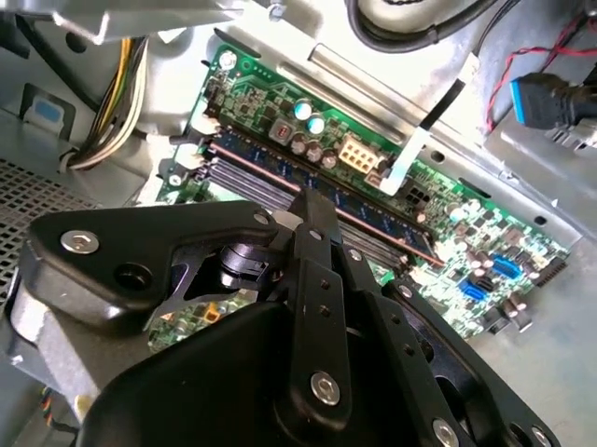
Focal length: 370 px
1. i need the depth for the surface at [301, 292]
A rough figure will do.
3 inches
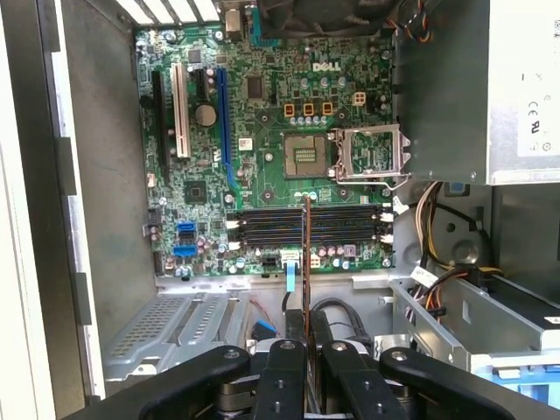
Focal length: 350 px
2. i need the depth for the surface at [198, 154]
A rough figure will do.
13 inches
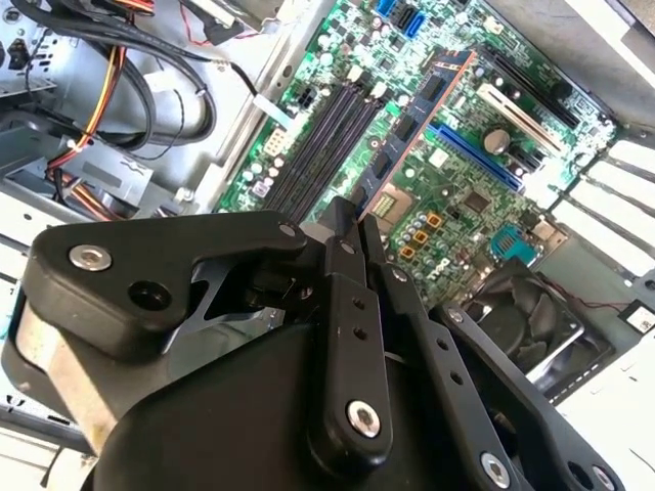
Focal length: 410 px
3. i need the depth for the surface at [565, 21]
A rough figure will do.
9 inches
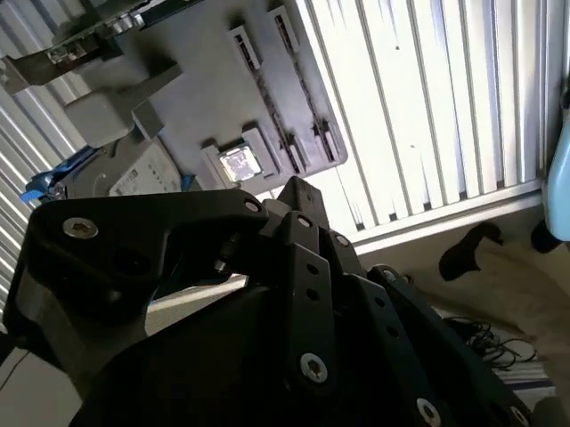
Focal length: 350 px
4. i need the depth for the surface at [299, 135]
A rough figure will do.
14 inches
